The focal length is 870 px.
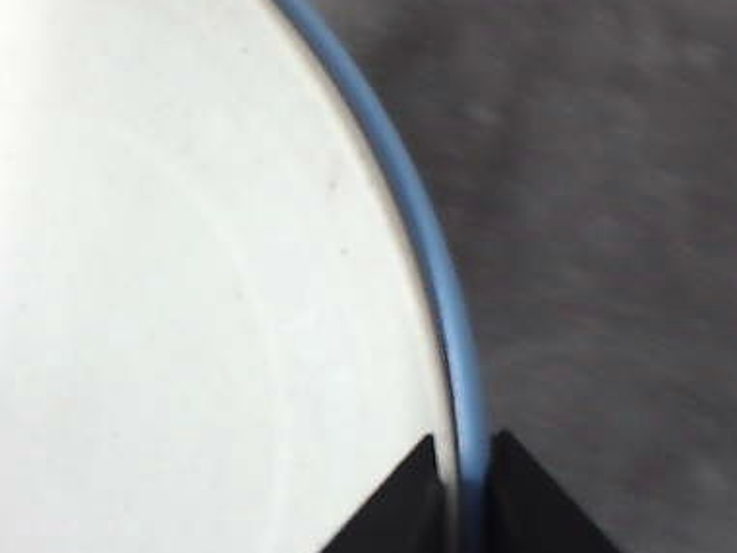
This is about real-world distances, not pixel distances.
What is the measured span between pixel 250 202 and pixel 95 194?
33 mm

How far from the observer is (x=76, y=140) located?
0.543 feet

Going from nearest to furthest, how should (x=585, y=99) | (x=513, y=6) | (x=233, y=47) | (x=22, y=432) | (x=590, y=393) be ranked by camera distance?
(x=233, y=47) → (x=22, y=432) → (x=590, y=393) → (x=585, y=99) → (x=513, y=6)

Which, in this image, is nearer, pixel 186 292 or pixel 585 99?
pixel 186 292

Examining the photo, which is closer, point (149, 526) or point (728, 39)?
point (149, 526)

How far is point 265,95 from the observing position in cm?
14.6

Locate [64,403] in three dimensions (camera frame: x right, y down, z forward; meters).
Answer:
(-0.056, 0.024, 0.171)

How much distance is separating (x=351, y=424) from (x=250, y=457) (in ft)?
0.07

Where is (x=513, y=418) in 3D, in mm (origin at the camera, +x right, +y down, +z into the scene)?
(42, 42, 252)

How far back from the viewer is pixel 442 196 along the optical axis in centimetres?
28.2

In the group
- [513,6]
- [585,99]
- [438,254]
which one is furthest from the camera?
[513,6]

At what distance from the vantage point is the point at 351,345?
0.469ft

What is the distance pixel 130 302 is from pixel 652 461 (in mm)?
144

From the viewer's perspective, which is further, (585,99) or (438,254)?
(585,99)

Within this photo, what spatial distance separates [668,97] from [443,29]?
0.09 meters

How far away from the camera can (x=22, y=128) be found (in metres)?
0.17

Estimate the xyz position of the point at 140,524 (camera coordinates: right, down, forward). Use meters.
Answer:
(-0.041, 0.045, 0.165)

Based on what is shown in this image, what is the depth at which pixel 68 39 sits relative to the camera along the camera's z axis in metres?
0.16

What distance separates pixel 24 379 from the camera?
17.5 centimetres

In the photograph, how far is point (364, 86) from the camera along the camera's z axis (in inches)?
4.69

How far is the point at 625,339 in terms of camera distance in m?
0.24

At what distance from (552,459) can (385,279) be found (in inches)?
4.99

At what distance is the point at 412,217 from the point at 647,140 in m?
0.16
